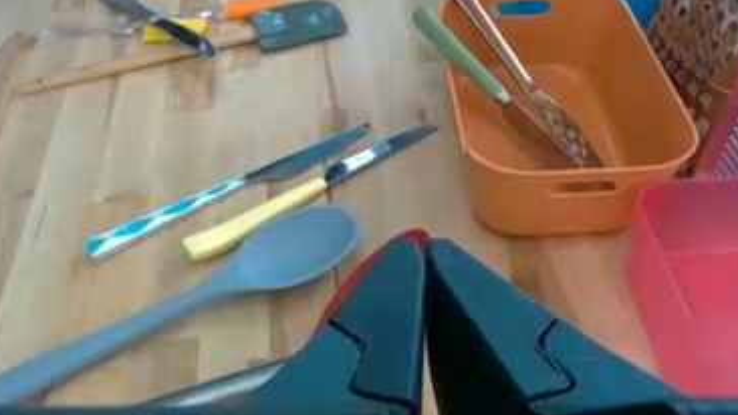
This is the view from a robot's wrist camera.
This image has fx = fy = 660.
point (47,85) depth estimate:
577 millimeters
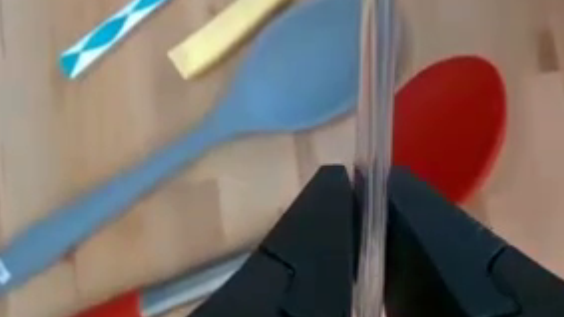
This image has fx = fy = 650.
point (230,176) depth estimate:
339 millimeters
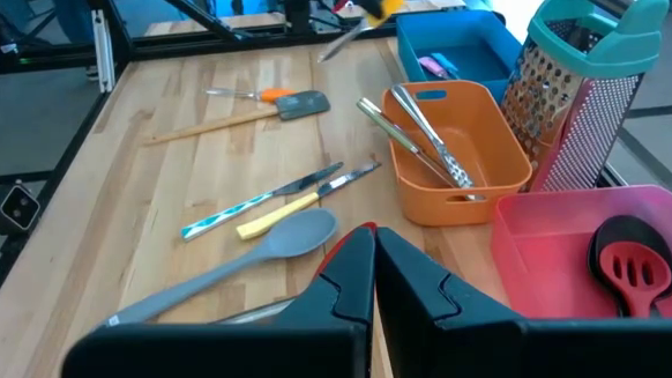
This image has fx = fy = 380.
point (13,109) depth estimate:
2210 millimeters
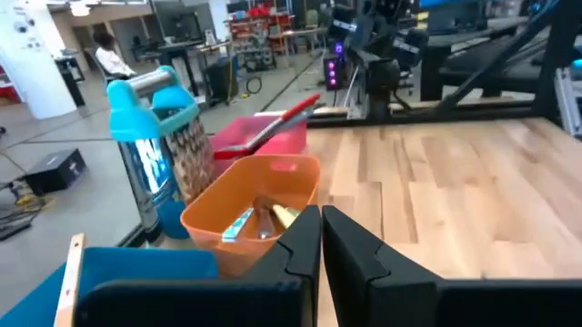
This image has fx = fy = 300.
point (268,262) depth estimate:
64 millimeters
